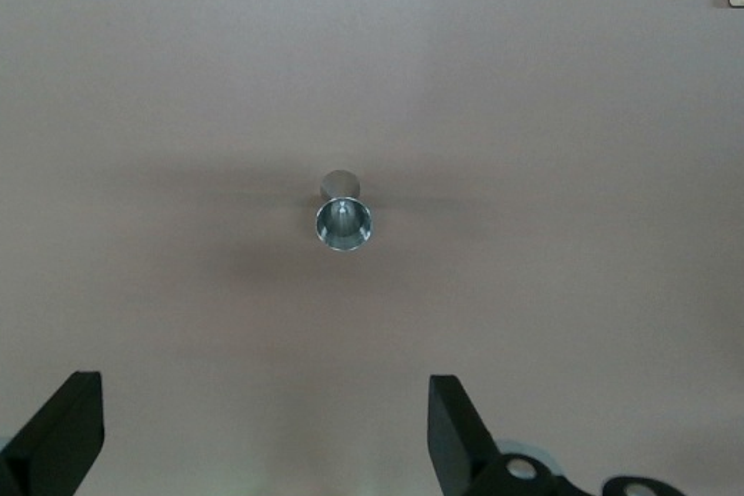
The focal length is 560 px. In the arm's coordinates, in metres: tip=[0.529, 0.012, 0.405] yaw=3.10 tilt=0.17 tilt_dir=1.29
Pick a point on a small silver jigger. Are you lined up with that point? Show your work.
Small silver jigger: pixel (344, 217)
Spot straight below the gripper: (309, 132)
Offset right in the picture ≈ 0.034 m
Offset up in the picture ≈ -0.067 m
Picture right, in the arm's axes = (cos(yaw), sin(yaw)) = (cos(3.10), sin(3.10)) = (-0.999, 0.042)
Picture up, in the arm's axes = (-sin(yaw), cos(yaw)) = (-0.042, -0.999)
Move = offset right · picture right + offset up · picture up = 0.034 · (-0.999, 0.042) + (-0.067) · (-0.042, -0.999) = (-0.031, 0.068) m
Target = tip + move = (0.529, 0.012) + (-0.031, 0.068) = (0.498, 0.080) m
Length of the move = √((-0.031)² + 0.068²) = 0.075 m
Lined up (within 0.02 m)? 0.075 ≥ 0.02, so no
